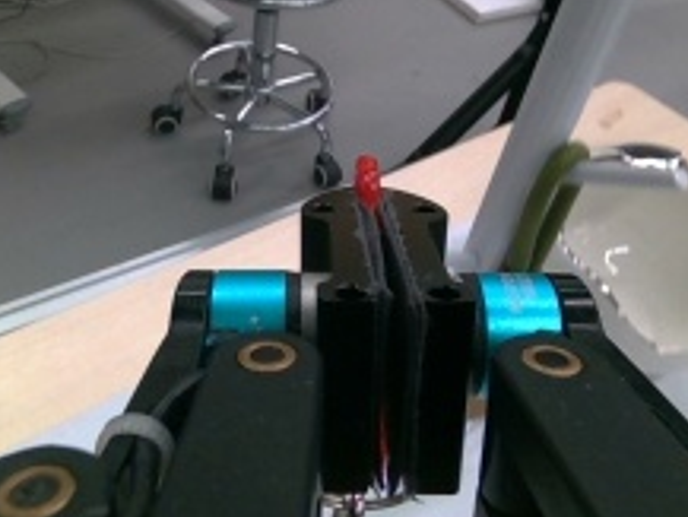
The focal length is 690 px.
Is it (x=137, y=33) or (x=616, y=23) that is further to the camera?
(x=137, y=33)

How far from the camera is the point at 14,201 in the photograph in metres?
1.28

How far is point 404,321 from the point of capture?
84 millimetres

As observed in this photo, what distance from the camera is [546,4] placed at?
138.0cm

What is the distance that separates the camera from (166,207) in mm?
1337

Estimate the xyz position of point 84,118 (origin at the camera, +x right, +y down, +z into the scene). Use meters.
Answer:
(-0.571, -0.306, 1.461)

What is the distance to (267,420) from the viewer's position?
0.06m

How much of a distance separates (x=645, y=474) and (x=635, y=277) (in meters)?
0.42

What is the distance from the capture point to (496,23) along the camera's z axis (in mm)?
2031

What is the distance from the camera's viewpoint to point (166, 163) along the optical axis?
1414 mm

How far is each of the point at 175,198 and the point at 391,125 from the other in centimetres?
55.7

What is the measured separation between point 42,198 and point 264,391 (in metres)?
1.36

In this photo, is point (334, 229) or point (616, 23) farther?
point (616, 23)

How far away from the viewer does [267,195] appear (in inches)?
55.41

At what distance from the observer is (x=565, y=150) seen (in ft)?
0.78

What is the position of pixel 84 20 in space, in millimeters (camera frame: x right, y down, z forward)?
(-674, -615, 1706)

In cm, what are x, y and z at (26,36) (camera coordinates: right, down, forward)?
(-78.3, -54.7, 161.8)

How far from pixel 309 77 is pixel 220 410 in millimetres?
1507

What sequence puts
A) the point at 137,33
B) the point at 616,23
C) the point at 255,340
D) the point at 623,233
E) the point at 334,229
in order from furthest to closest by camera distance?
the point at 137,33, the point at 623,233, the point at 616,23, the point at 334,229, the point at 255,340

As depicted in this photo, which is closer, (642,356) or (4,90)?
(642,356)

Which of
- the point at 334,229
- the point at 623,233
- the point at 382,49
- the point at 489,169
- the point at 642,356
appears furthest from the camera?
the point at 382,49

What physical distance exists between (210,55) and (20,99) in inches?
16.11

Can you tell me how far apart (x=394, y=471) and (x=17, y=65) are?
5.617 ft
